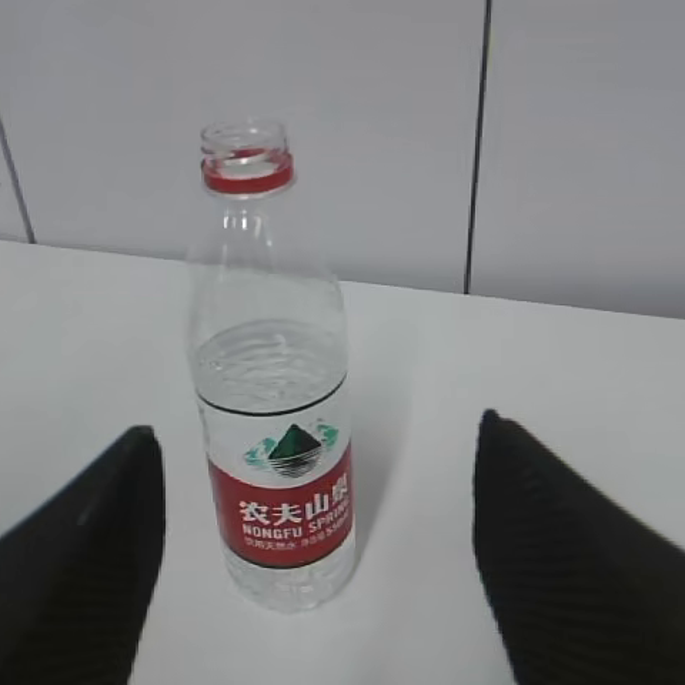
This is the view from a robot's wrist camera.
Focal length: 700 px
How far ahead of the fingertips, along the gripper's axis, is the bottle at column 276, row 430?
~12.9 centimeters
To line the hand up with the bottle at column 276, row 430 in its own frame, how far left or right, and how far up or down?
1.4 centimeters to the left, 7.9 centimeters down
